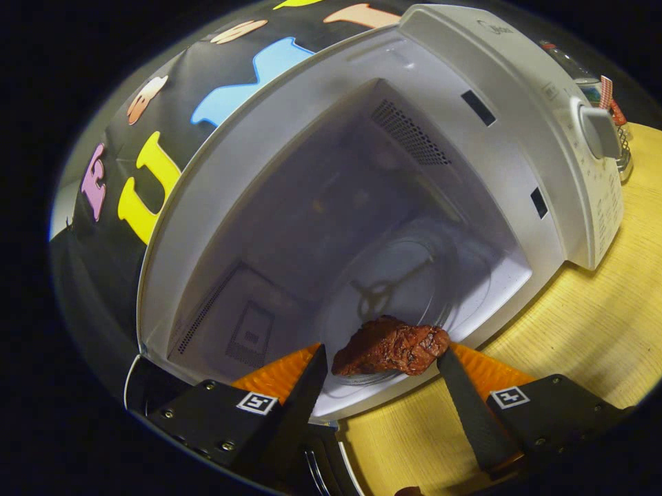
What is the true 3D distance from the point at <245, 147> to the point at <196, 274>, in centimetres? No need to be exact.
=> 8 cm
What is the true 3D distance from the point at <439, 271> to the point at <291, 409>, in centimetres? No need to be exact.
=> 18 cm
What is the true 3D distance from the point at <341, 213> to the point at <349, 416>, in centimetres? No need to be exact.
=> 33 cm
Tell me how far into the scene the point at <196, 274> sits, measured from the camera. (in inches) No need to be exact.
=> 4 in
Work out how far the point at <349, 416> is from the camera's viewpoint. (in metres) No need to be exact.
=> 0.19 m
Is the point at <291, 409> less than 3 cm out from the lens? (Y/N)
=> N
